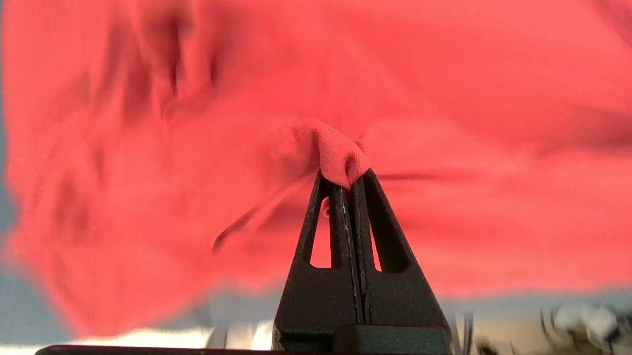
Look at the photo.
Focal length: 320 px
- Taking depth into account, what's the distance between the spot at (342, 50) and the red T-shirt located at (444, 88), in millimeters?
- 64 mm
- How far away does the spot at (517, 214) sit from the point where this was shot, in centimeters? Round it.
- 22 cm
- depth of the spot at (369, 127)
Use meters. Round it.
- 0.18 m
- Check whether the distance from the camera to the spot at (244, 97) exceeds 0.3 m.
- no
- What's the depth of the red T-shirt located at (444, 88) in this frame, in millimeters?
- 188 mm
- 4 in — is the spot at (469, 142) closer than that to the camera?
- no
